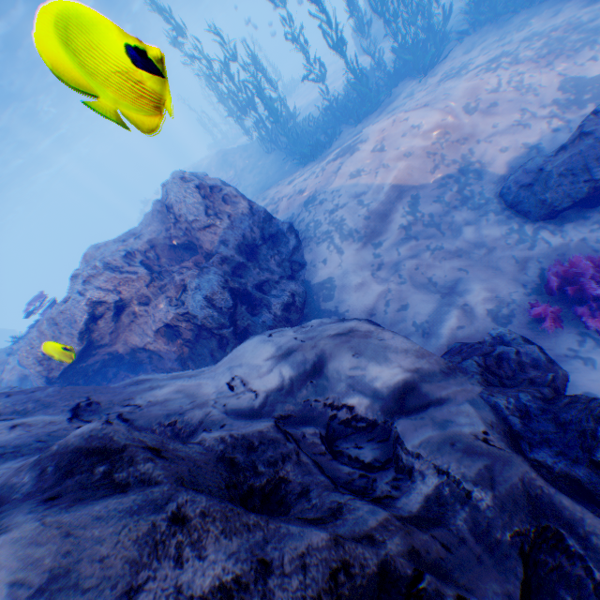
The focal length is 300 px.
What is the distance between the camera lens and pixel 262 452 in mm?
2369

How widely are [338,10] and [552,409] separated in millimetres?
92980

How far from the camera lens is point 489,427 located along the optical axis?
2.66 metres

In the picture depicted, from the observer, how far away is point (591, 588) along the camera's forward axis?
1735 millimetres

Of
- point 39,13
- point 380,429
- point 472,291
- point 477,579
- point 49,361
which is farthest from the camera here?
point 49,361

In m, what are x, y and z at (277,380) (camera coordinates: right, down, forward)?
(-0.25, 0.91, 3.41)

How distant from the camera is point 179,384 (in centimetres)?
361

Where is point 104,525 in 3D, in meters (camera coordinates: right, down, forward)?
(-0.78, 0.90, 1.20)

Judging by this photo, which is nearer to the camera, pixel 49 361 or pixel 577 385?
pixel 577 385

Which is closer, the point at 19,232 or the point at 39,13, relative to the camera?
the point at 39,13

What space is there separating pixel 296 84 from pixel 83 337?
33.6 metres

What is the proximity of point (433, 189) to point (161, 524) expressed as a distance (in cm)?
724

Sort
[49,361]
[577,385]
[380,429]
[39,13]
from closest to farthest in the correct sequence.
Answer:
[39,13]
[380,429]
[577,385]
[49,361]

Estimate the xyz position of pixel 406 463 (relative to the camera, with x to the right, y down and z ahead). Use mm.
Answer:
(862, 1325, 2430)

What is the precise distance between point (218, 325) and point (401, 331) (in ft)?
10.8

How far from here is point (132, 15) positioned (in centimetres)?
2589

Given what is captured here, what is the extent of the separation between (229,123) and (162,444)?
37.6 meters

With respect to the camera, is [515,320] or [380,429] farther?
[515,320]

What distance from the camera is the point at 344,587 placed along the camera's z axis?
4.18ft

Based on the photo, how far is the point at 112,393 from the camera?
351cm

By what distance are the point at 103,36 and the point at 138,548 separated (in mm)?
2091

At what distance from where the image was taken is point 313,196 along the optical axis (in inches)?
327

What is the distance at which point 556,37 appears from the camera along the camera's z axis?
753 centimetres
